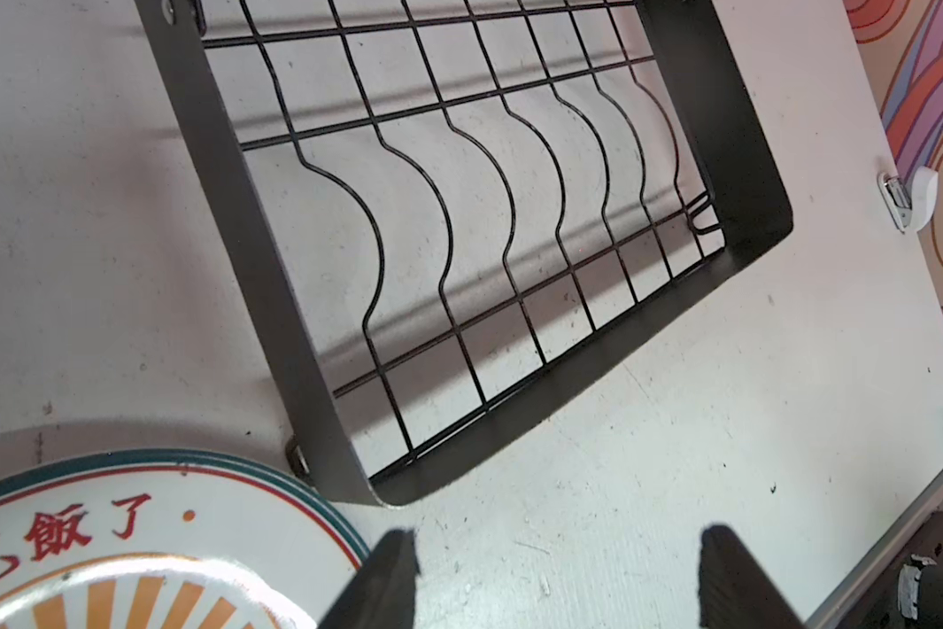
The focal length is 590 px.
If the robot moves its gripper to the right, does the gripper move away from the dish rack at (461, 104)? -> Yes
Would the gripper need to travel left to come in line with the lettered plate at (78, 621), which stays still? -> Yes
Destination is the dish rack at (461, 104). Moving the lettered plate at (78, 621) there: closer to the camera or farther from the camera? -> farther
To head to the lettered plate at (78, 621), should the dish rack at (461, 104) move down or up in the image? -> down
